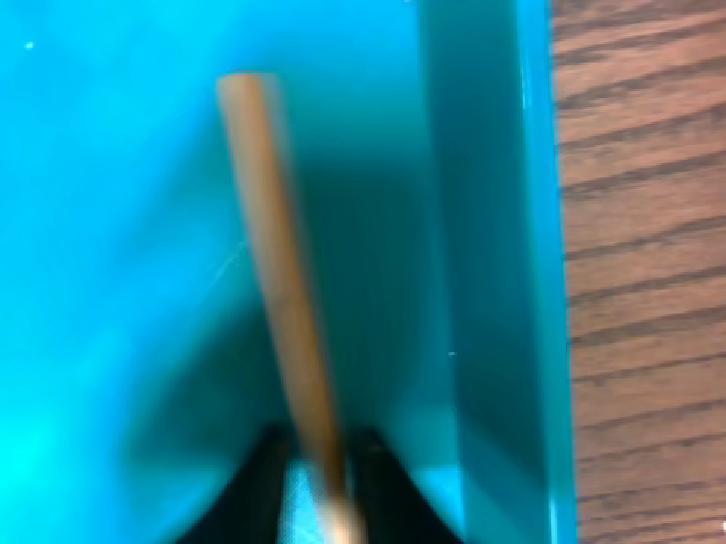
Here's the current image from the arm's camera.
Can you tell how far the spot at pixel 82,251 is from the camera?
9.0 cm

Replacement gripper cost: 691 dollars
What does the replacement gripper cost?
The replacement gripper costs 691 dollars.

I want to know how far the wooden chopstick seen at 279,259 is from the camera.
9.3 cm

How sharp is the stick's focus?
Quite blurry

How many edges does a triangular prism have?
A triangular prism has nine edges.

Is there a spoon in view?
No, there is no spoon in view.

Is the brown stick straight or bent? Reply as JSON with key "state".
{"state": "straight"}

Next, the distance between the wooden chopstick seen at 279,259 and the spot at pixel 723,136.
8.5 cm

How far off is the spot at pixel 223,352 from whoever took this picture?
9.7 cm

